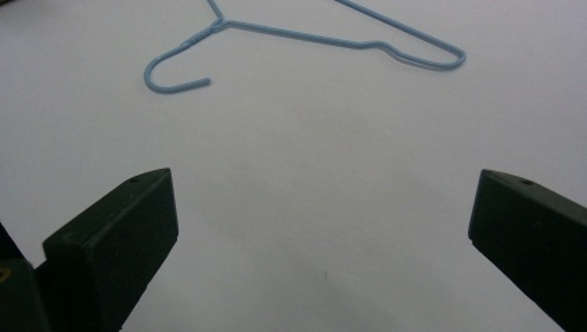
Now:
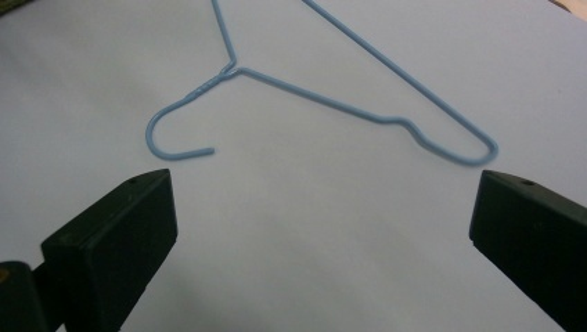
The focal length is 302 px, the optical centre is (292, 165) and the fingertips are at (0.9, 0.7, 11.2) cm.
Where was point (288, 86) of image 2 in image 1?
[273, 30]
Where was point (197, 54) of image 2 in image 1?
[187, 16]
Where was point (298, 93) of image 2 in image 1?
[282, 35]
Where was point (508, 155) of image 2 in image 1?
[476, 58]
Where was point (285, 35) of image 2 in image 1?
out of view
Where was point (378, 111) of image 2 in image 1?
[356, 38]
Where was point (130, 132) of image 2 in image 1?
[129, 77]
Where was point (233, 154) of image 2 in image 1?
[228, 83]
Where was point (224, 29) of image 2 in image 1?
out of view
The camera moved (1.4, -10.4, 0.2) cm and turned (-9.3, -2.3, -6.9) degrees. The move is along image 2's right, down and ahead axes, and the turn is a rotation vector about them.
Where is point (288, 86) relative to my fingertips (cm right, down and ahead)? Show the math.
Match in image 1: (273, 30)
Lens distortion: small
With the camera's turn undone = (273, 30) rotated by (9.3, 2.3, 6.9) degrees = (305, -35)
Disparity in y = -35 − 86 = -121 px
Pixels from centre = -35 − 165 = -200 px
Depth = (focal length × move down − pixels from centre × move ahead) / disparity = (302 × (-10.4) − (-200) × 0.2) / (-121) = (-3140.8 − (-40)) / (-121) = -3100.8 / (-121) = 25.6 cm
Right of the camera = (x − centre x) × depth / focal length = (288 − 292) × 25.6 / 302 = -0.3 cm
Down from the camera = (y − centre y) × depth / focal length = (86 − 165) × 25.6 / 302 = -6.7 cm
From the fingertips = (right, down, depth) − fingertips = (-0.3, -6.7, 25.6) − (0.9, 0.7, 11.2) = (-1.2, -7.4, 14.4) cm
Between the fingers? no
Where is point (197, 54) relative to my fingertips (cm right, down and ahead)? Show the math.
Match in image 1: (187, 16)
Lens distortion: small
With the camera's turn undone = (187, 16) rotated by (9.3, 2.3, 6.9) degrees = (214, -61)
Disparity in y = -61 − 54 = -115 px
Pixels from centre = -61 − 165 = -226 px
Depth = (focal length × move down − pixels from centre × move ahead) / disparity = (302 × (-10.4) − (-226) × 0.2) / (-115) = (-3140.8 − (-45.2)) / (-115) = -3095.6 / (-115) = 26.9 cm
Right of the camera ≈ -8.6 cm
Down from the camera ≈ -10.0 cm
From the fingertips = (right, down, depth) − fingertips = (-8.6, -10.0, 26.9) − (0.9, 0.7, 11.2) = (-9.5, -10.7, 15.7) cm
Between the fingers? no
